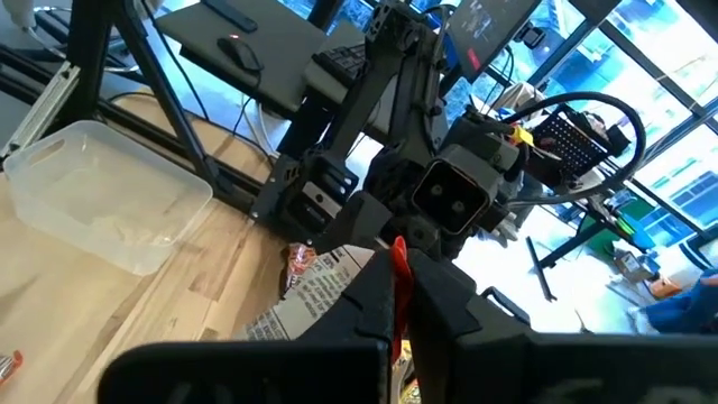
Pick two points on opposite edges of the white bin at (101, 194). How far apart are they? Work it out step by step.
Actual size ~ 15.3 cm
Opposite edges: (74, 243), (131, 141)
Size in pixels = sqrt((131 - 74)**2 + (243 - 141)**2) = 117 px
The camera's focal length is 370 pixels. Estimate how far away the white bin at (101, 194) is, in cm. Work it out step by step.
Depth = focal length * actual size / size in pixels = 370 * 15.3 / 117 = 48.4 cm
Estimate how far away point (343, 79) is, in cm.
86.8
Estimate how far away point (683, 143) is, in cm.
385.0
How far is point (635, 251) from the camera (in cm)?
452.0
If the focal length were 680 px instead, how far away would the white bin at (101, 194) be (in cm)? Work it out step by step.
Depth = focal length * actual size / size in pixels = 680 * 15.3 / 117 = 88.9 cm
